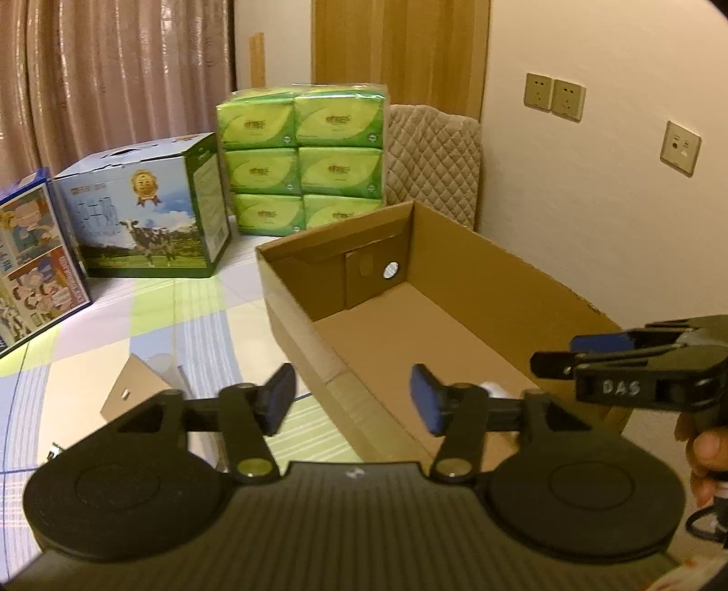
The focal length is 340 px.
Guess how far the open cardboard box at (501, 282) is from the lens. Around 34.1 centimetres.
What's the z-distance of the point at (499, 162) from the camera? Around 83.1 centimetres.
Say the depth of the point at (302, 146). Around 48.0 centimetres.
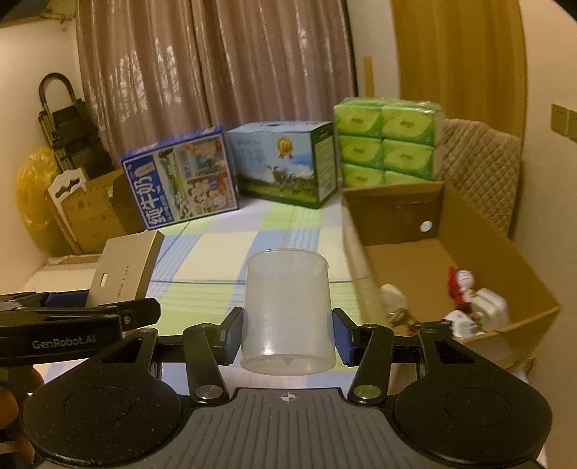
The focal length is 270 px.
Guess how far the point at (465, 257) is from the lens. Around 39.8 centimetres.
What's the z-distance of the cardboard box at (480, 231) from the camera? Around 34.3 centimetres.
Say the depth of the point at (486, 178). Around 66.5 centimetres.
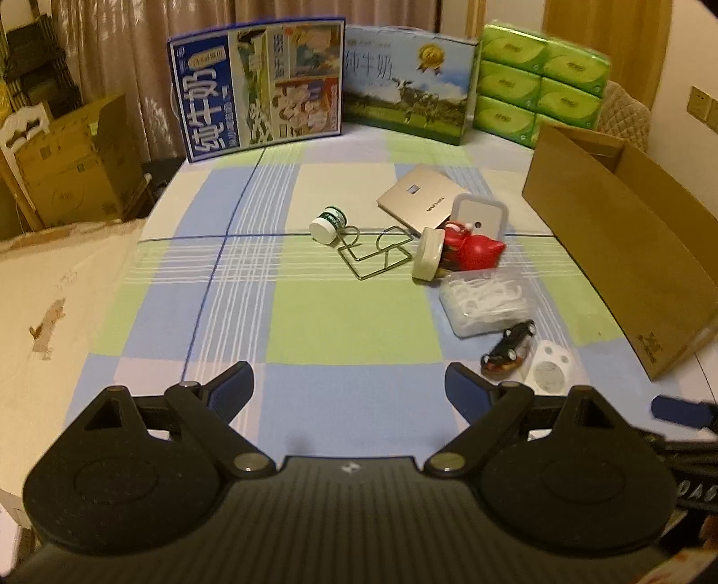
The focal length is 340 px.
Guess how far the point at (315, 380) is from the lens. Around 25.3 centimetres.
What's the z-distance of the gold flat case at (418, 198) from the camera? Around 39.4 centimetres.
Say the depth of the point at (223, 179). Around 46.1 centimetres.
